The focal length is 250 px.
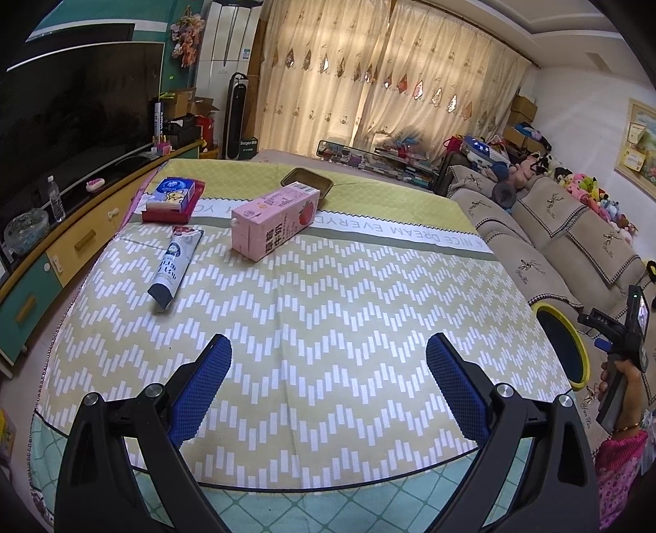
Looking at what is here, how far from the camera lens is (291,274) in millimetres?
261

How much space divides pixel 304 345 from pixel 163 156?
1785mm

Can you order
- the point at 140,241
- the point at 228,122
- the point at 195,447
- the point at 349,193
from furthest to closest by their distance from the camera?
the point at 228,122 → the point at 349,193 → the point at 140,241 → the point at 195,447

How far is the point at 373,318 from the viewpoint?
0.24 m

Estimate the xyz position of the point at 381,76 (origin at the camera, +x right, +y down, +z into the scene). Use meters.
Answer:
(0.604, -2.072, 2.068)

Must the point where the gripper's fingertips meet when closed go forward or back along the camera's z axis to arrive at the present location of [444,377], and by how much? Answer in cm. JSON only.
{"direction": "back", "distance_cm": 4.4}

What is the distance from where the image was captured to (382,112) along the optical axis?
7.743 ft

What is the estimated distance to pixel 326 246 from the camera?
311 millimetres

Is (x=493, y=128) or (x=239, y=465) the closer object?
(x=239, y=465)

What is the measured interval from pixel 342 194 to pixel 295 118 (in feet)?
8.35

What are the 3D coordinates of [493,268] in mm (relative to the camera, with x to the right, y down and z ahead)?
(300, -3, 379)

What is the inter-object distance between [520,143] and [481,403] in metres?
2.82

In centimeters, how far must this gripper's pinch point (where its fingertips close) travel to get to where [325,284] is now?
13.2

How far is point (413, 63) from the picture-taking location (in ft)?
6.17

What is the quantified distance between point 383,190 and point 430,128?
261.3cm

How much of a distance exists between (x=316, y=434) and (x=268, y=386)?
1.96 inches

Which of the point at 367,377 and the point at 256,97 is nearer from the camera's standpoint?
the point at 367,377

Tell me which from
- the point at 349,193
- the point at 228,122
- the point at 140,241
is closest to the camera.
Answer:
the point at 140,241

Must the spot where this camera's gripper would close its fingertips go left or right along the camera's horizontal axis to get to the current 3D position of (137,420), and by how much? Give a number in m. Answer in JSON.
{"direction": "left", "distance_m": 0.054}

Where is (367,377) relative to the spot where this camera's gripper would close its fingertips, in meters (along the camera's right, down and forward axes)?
(0.034, 0.053, 0.061)

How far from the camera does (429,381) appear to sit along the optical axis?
19.7cm

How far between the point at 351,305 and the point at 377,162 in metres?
2.45

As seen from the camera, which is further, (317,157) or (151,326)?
(317,157)

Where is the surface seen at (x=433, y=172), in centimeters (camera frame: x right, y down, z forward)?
(114.1, -103.2, 235.4)

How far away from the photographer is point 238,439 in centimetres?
13.2

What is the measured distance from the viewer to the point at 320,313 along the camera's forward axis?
0.23m

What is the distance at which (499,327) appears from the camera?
26.9cm
